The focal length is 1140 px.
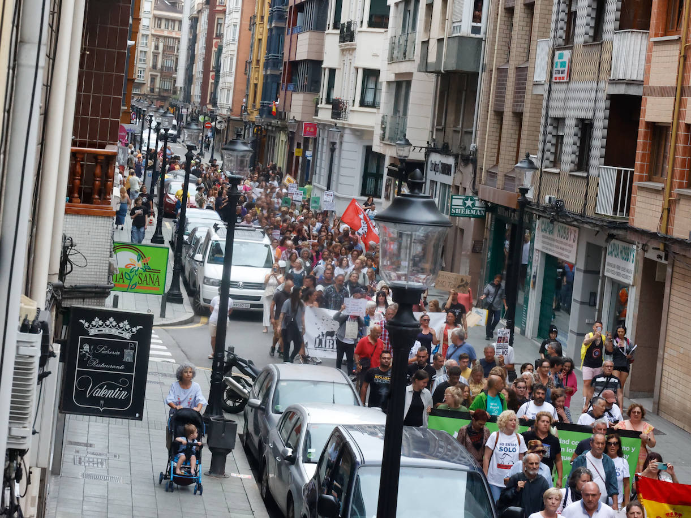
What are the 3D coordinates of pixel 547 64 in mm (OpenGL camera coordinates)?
(5226, 5043, -29431)

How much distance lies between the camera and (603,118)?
2579 centimetres

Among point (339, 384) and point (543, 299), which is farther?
point (543, 299)

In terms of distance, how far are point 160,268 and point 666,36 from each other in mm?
10947

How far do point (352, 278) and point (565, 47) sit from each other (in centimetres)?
961

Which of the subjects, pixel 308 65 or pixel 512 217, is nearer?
pixel 512 217

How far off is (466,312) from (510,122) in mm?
11993

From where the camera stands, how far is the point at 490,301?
27.3m

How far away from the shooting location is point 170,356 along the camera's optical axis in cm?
2254

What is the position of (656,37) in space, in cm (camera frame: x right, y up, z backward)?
(631, 451, -2312)

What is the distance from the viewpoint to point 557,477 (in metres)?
12.1

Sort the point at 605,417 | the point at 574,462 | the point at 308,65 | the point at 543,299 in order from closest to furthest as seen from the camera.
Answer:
the point at 574,462
the point at 605,417
the point at 543,299
the point at 308,65

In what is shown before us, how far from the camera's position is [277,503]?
13.0 metres

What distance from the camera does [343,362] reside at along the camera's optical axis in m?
23.3

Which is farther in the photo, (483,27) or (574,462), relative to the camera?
(483,27)

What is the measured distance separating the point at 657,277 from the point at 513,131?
35.4 ft

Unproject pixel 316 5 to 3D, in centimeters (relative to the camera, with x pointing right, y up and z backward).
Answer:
(-166, 1454, -6531)

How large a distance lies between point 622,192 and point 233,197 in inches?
451

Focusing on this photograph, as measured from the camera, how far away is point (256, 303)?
27246 millimetres

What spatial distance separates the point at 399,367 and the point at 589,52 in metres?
20.8

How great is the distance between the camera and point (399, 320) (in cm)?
766

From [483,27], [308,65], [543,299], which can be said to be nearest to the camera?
[543,299]

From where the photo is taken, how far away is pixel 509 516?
359 inches
